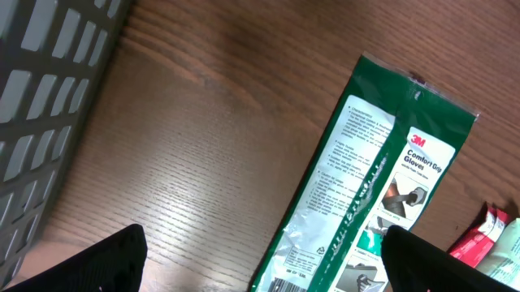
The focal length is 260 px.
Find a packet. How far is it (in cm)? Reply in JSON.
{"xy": [472, 247], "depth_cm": 28.5}
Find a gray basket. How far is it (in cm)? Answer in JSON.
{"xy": [58, 32], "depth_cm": 13.5}
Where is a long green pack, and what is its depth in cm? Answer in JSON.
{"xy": [398, 129], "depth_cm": 25.2}
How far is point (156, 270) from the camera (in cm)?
25.9
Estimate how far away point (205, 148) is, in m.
0.248
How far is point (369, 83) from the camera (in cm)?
25.3
